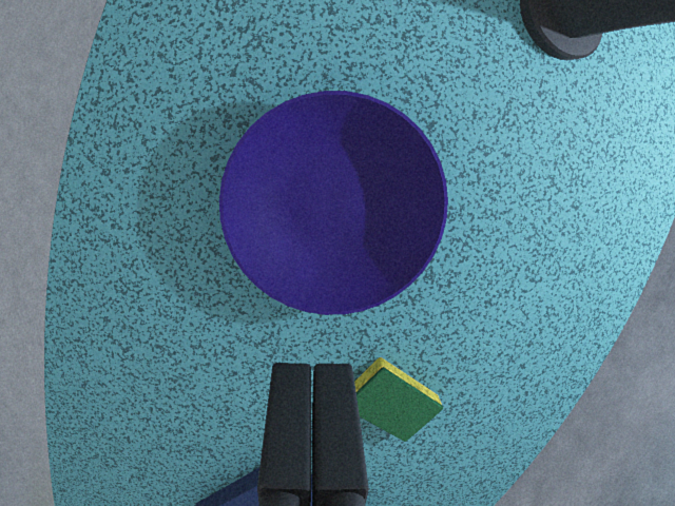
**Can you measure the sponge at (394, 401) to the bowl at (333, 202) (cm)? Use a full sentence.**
Going straight from the sponge at (394, 401) to the bowl at (333, 202) covers 20.8 centimeters.

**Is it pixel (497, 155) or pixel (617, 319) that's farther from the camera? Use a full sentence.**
Checking pixel (497, 155) against pixel (617, 319), the farther from the camera turns out to be pixel (617, 319).

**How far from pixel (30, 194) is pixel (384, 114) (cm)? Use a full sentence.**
Taking depth into account, pixel (384, 114) and pixel (30, 194) are 144.1 centimeters apart.

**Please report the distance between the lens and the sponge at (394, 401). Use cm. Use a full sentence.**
In camera coordinates, the sponge at (394, 401) has a depth of 39.2 centimeters.

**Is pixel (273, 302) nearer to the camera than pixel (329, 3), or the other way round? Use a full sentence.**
Between pixel (329, 3) and pixel (273, 302), the lens is nearest to pixel (329, 3).

